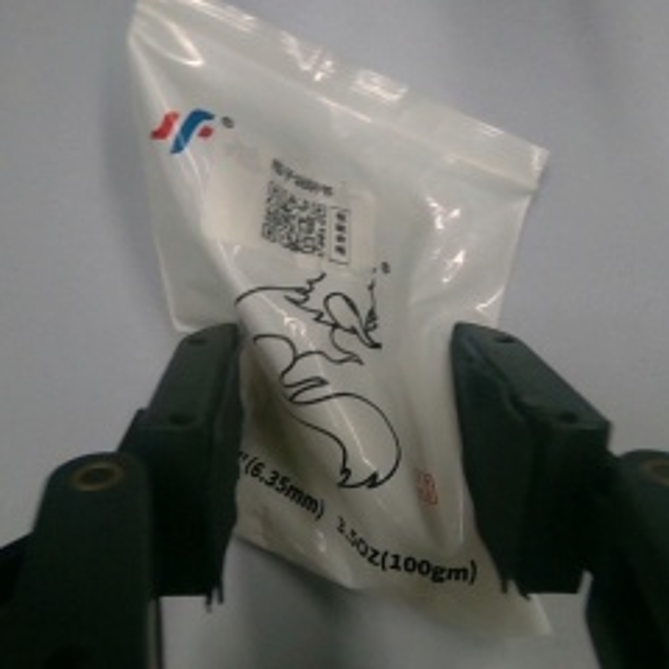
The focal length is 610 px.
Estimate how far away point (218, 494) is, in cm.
7.2
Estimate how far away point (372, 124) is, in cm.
9.7
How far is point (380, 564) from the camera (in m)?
0.090
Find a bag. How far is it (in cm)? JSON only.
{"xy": [335, 335], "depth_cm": 8.7}
